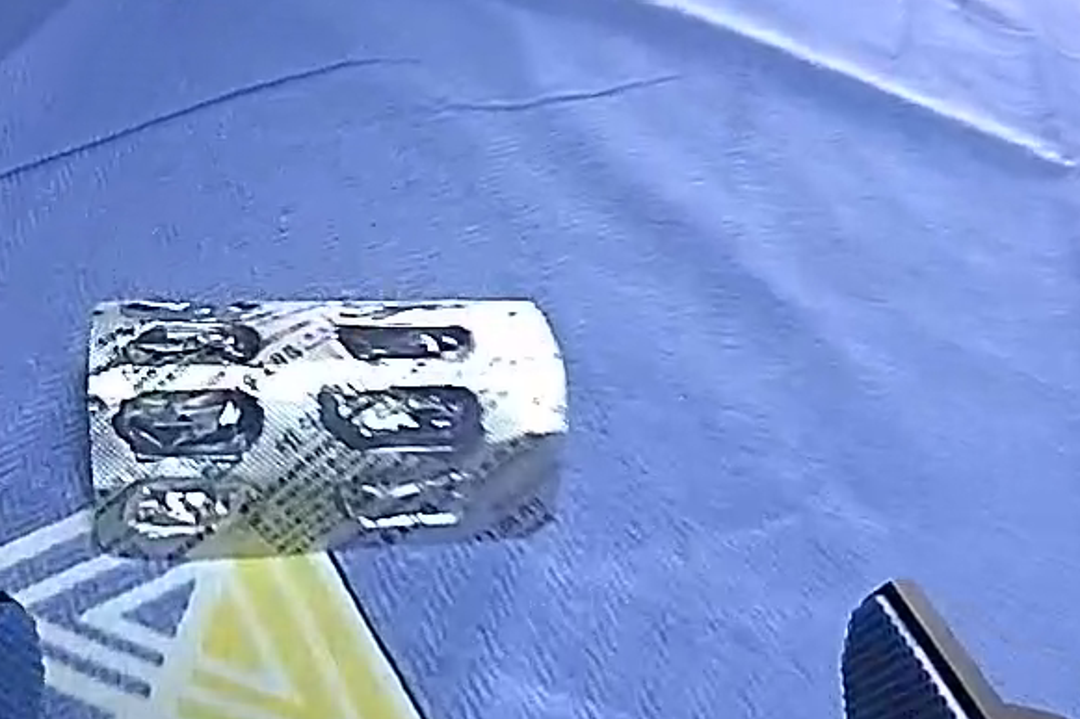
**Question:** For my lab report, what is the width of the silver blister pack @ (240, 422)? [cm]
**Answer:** I'd put it at 3.9 centimetres.

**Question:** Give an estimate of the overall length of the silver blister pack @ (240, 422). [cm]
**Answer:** I'd say 7.3 centimetres.

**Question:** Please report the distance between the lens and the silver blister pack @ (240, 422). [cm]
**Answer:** Looks like 17.1 centimetres.

